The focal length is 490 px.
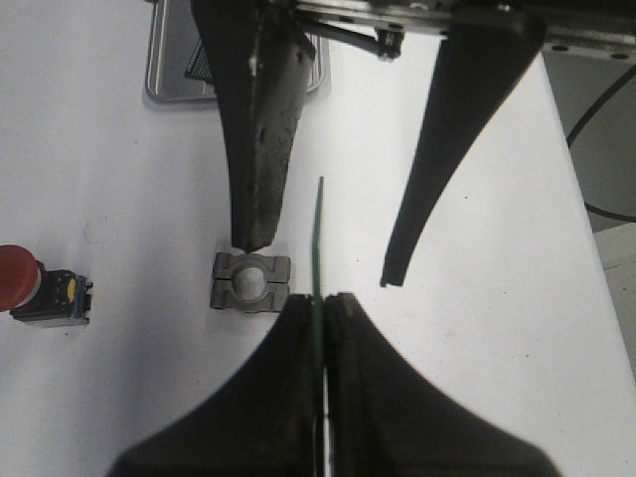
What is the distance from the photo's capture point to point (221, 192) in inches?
14.54

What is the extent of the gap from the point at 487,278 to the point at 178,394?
0.22 meters

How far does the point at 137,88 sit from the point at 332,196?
7.56 inches

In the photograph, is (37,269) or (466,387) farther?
(466,387)

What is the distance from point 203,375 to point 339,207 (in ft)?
0.49

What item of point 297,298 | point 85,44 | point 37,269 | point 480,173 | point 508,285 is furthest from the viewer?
point 85,44

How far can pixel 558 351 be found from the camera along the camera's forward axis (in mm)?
313

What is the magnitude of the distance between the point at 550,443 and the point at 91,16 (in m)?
0.49

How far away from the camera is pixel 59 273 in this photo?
0.31 metres

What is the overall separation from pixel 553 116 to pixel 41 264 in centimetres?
37.1

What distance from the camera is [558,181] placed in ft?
1.17

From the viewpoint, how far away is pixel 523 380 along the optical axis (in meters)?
0.31

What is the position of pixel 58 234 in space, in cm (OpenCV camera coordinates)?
(-19.3, 1.3, 36.3)

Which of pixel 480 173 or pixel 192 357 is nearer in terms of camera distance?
pixel 192 357

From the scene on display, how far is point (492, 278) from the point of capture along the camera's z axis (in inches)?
13.10

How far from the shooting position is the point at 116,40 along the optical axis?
432 millimetres

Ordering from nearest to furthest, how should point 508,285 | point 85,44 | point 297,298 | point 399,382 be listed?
point 399,382
point 297,298
point 508,285
point 85,44

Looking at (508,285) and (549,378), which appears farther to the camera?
(508,285)

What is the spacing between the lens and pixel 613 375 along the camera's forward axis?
0.30 meters

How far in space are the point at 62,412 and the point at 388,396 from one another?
313 millimetres

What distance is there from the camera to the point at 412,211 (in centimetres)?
12.6

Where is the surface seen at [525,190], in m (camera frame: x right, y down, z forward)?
(0.150, -0.019, 0.357)

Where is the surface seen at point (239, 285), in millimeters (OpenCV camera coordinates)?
(-54, 48, 335)
